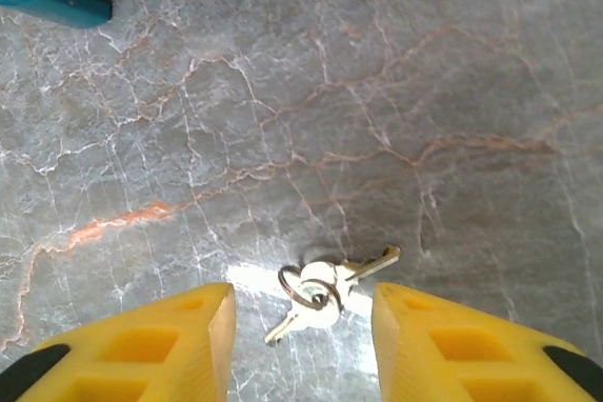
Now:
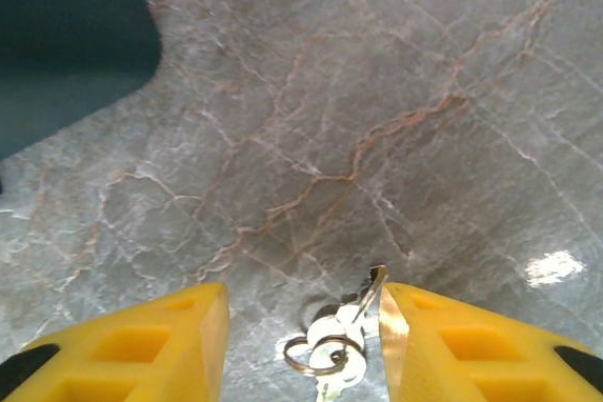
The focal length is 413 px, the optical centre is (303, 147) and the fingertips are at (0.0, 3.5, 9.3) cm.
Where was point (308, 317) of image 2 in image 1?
[311, 256]
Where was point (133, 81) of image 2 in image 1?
out of view
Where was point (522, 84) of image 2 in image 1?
out of view
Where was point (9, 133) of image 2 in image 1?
out of view
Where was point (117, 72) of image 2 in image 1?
out of view
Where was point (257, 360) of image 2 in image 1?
[249, 265]
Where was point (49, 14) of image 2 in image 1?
out of view
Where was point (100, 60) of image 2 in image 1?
out of view
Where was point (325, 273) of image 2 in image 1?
[346, 229]
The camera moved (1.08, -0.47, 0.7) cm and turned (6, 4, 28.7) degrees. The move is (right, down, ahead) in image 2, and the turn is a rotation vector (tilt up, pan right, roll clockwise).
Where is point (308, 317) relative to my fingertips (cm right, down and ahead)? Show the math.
In image 1: (311, 256)
Lens distortion: small
With the camera's turn undone = (311, 256) rotated by (-6, -4, -28.7) degrees = (347, 291)
Disparity in x = 347 - 308 = 39 px
Pixels from centre = 347 - 303 = 44 px
Depth = (focal length × move right - pixels from centre × move ahead) / disparity = (413 × 1.08 - 44 × 0.7) / 39 = (446.04 - 30.8) / 39 = 415.24 / 39 = 10.6 cm
Right of the camera = (x - centre x) × depth / focal length = (308 - 303) × 10.6 / 413 = 0.1 cm
Down from the camera = (y - centre y) × depth / focal length = (317 - 147) × 10.6 / 413 = 4.4 cm
Offset = (right, down, depth) - fingertips = (0.1, 4.4, 10.6) - (0.0, 3.5, 9.3) = (0.1, 0.9, 1.3) cm
Would the fingertips close on that exact spot? maybe
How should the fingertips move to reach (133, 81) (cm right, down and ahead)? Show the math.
In image 1: out of view, so can't triangulate
Estimated depth ≈ 10.3 cm
Right of the camera = (x - centre x) × depth / focal length = (133 - 303) × 10.3 / 413 = -4.2 cm
Down from the camera = (y - centre y) × depth / focal length = (81 - 147) × 10.3 / 413 = -1.6 cm
Offset = (right, down, depth) - fingertips = (-4.2, -1.6, 10.3) - (0.0, 3.5, 9.3) = (-4.2, -5.1, 1.0) cm
Would the fingertips close on that exact spot? no
